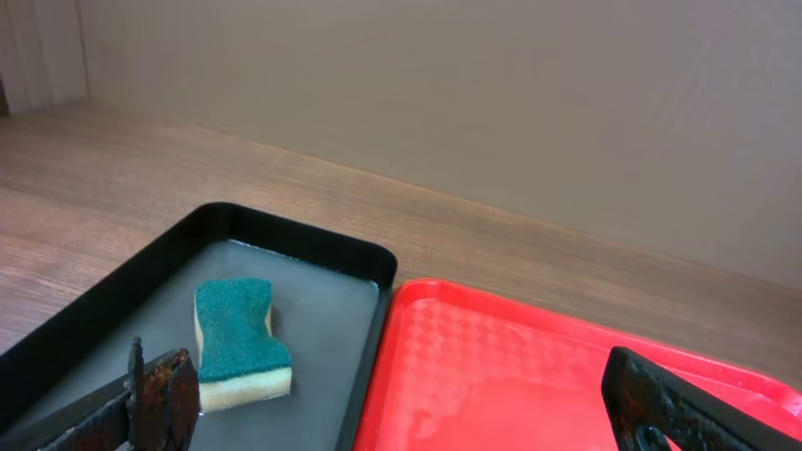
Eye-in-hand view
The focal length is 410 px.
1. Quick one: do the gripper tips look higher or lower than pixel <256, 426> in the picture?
higher
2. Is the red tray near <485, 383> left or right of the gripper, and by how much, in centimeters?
6.6 to the right
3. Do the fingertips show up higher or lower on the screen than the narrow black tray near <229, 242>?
lower
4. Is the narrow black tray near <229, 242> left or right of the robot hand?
left
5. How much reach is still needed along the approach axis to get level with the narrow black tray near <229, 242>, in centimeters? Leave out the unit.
27.1
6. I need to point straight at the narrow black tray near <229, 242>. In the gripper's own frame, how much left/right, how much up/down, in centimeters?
16.4 to the left / 11.3 down
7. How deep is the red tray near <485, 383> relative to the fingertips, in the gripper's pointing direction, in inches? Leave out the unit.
6.3
